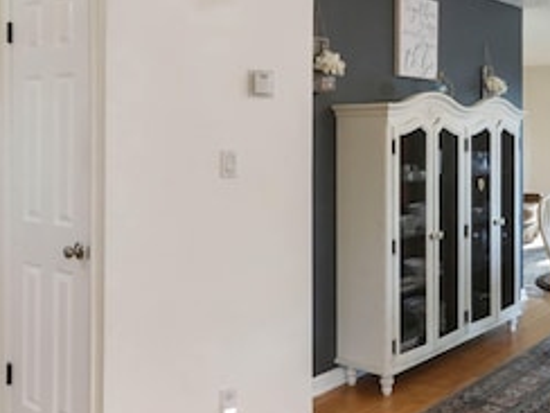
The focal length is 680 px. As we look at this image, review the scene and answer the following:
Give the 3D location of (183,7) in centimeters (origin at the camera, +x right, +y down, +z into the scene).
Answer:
(-33, -76, 268)

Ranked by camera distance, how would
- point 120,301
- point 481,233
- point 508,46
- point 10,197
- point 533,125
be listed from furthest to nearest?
point 533,125 > point 508,46 > point 481,233 > point 10,197 > point 120,301

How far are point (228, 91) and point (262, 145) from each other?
0.85 ft

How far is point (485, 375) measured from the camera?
354cm

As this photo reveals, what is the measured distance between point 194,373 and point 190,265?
419 mm

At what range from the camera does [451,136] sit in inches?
144

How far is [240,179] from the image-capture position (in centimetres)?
283

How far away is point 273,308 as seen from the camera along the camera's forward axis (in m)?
2.95

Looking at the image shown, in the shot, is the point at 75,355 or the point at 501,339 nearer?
the point at 75,355

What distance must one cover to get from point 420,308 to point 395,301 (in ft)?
0.87

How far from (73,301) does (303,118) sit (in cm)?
113

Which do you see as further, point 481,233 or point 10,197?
point 481,233

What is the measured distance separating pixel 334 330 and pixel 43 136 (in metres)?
1.67

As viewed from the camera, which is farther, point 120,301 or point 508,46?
point 508,46

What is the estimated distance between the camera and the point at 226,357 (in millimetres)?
2859

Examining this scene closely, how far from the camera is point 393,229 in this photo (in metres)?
3.36

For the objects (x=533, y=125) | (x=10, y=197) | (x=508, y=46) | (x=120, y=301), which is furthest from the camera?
(x=533, y=125)

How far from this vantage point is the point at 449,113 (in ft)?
11.8

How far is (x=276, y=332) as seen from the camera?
296 centimetres

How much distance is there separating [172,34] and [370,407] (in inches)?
75.7

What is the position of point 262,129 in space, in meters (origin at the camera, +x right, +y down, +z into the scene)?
(-0.04, -0.32, 2.86)

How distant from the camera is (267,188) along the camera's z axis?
289cm

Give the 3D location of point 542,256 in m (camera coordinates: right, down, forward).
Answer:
(2.63, 0.50, 6.36)
